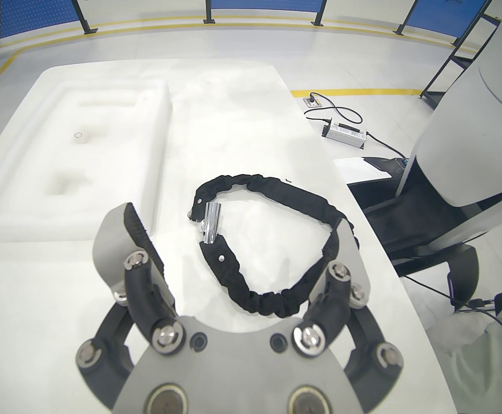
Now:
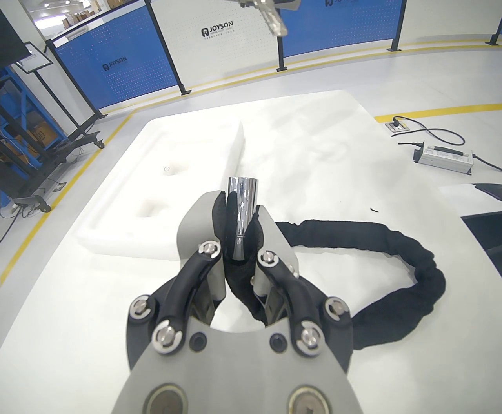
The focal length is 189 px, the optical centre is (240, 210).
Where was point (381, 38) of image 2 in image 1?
[307, 9]
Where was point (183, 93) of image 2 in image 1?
[87, 32]
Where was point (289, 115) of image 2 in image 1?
[217, 82]
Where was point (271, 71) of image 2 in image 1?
[198, 22]
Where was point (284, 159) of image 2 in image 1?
[213, 130]
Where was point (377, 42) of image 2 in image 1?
[303, 13]
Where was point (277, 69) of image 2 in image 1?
[204, 21]
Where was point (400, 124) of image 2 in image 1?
[315, 100]
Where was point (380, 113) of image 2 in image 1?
[299, 87]
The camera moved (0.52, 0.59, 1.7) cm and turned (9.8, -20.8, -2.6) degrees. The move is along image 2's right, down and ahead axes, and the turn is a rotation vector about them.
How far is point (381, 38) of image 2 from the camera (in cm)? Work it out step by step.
Same point in image 1: (307, 9)
Lens distortion: too large to triangulate
Estimated depth ≈ 214.5 cm
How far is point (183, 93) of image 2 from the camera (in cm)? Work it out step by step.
Same point in image 1: (87, 32)
Lens distortion: too large to triangulate
Estimated depth ≈ 271.6 cm
